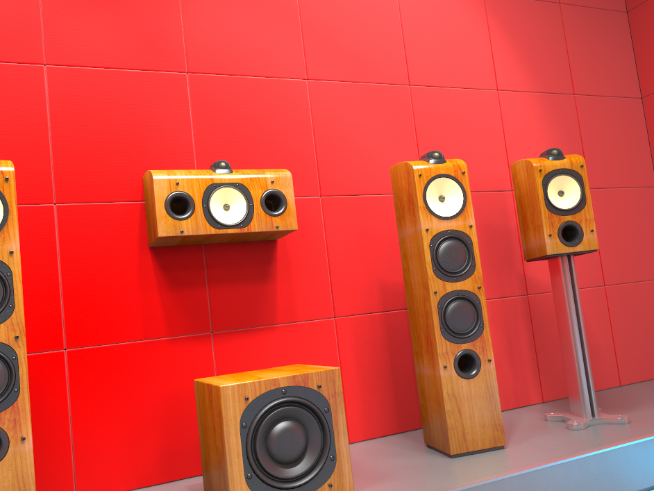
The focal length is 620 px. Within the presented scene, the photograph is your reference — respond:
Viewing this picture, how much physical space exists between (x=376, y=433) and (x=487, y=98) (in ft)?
5.39

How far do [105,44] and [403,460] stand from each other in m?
1.83

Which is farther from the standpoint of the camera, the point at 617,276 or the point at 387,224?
the point at 617,276

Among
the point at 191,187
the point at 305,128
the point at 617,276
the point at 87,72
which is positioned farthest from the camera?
the point at 617,276

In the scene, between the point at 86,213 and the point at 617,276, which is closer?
the point at 86,213

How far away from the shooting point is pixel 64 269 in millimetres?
2109

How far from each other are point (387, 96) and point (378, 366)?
118cm

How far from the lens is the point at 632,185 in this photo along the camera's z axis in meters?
3.27

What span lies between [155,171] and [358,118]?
969 millimetres

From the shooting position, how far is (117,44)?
2.30 m

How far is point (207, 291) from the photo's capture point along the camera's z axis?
2.30 m

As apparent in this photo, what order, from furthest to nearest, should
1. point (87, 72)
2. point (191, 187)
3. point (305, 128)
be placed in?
point (305, 128), point (87, 72), point (191, 187)

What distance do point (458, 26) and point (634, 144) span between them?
121 centimetres

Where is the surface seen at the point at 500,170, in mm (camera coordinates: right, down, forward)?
(828, -357, 2933)

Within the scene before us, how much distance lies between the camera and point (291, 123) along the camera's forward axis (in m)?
2.53

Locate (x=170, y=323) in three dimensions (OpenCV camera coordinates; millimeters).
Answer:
(-565, 281, 2221)

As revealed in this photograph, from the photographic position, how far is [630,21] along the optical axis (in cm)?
345

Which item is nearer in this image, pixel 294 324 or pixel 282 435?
pixel 282 435

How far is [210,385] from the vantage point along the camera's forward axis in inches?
69.0

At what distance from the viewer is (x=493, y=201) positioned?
2888 millimetres

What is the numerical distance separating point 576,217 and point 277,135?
121cm

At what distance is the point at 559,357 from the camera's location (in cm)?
291

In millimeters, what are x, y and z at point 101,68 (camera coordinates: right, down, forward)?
(-826, -647, 2263)
